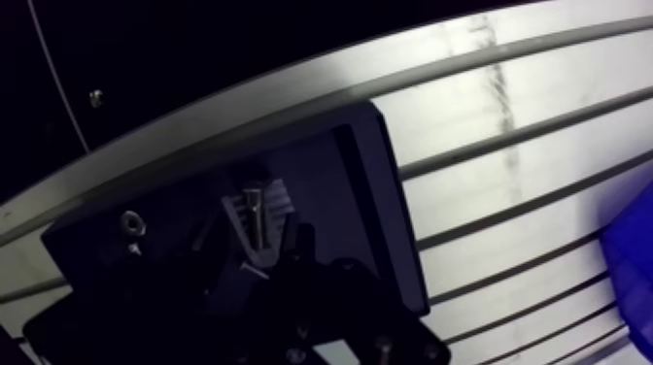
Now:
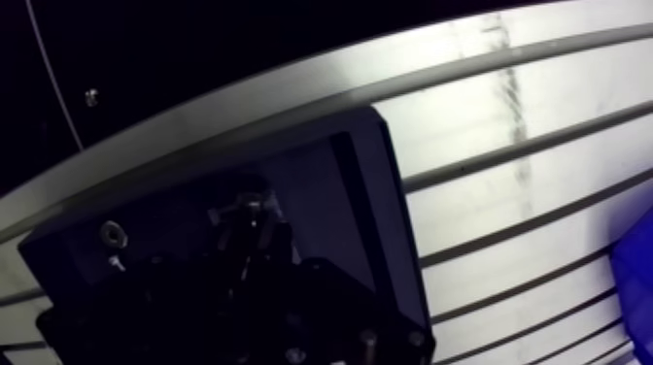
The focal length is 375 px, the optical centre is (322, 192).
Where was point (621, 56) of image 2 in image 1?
[604, 50]
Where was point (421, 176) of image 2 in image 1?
[416, 164]
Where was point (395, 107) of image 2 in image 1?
[391, 101]
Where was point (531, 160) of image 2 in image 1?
[519, 149]
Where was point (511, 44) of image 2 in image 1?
[497, 42]
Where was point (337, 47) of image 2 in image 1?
[335, 49]
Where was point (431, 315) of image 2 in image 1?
[430, 296]
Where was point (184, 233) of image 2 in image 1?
[199, 220]
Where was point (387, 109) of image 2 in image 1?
[384, 103]
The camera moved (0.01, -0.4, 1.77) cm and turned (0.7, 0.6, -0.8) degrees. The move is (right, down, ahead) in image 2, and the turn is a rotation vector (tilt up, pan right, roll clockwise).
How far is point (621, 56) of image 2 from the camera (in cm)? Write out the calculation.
Match in image 1: (604, 50)
Lens distortion: too large to triangulate
Depth by eye ≈ 15.5 cm
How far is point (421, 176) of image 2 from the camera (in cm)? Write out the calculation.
Match in image 1: (416, 164)
Lens distortion: small
Corrected for the turn = (416, 164) rotated by (-0.7, -0.6, 0.8) degrees = (412, 170)
Disparity in x = 412 − 421 = -9 px, too small to triangulate
Depth by eye ≈ 18.6 cm
